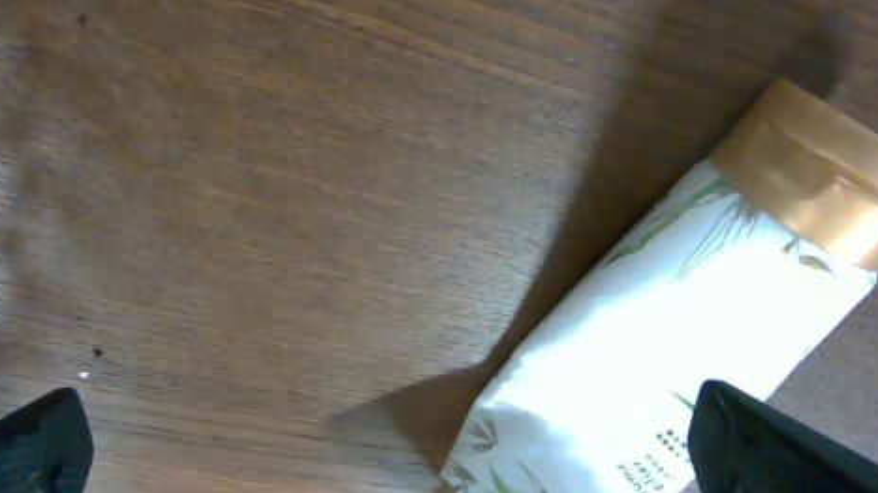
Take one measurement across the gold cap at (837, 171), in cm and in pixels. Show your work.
True size ≈ 2.7 cm
Opposite edges: (800, 236), (864, 128)
Size in the image = √((864 - 800)² + (236 - 128)²) = 126 px
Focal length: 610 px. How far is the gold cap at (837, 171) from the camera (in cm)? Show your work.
Depth = focal length · true size / size in the image = 610 · 2.7 / 126 = 13.1 cm
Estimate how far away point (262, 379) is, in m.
0.214
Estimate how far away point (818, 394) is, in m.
0.225
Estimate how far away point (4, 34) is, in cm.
15.9
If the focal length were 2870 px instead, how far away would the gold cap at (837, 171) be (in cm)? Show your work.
Depth = focal length · true size / size in the image = 2870 · 2.7 / 126 = 61.5 cm
